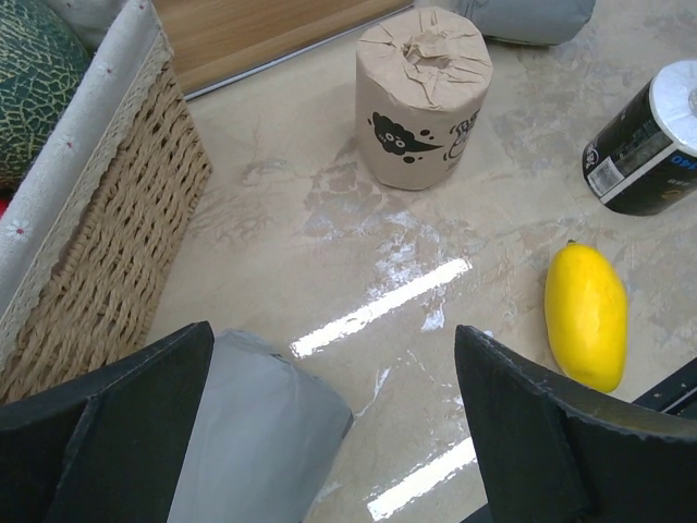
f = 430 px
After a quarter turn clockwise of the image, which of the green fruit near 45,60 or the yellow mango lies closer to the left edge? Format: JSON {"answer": "the yellow mango"}
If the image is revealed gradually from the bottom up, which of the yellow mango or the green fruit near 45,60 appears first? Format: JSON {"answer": "the yellow mango"}
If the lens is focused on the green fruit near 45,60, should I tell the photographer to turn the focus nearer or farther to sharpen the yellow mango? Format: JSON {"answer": "farther"}
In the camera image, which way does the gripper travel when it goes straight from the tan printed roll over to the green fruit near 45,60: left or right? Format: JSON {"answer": "left"}
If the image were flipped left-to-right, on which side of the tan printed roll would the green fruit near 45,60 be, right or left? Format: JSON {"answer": "right"}
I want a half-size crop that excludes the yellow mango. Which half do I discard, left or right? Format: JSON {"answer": "right"}
